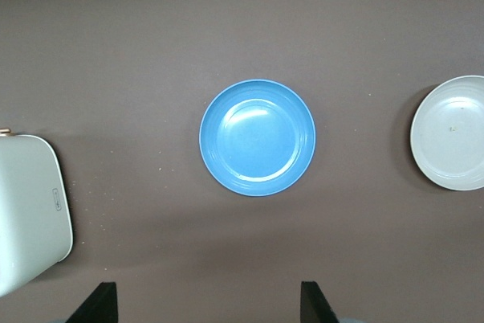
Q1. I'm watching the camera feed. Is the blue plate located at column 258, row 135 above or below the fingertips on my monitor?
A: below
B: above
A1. B: above

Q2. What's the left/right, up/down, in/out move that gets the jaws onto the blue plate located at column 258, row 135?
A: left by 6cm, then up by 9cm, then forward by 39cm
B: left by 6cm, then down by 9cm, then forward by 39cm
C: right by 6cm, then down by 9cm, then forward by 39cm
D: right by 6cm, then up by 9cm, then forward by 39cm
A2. D: right by 6cm, then up by 9cm, then forward by 39cm

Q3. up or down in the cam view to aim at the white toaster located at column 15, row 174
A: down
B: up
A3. B: up

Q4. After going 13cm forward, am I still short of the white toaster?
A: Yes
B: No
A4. A: Yes

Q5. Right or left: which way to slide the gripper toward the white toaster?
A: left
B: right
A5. A: left

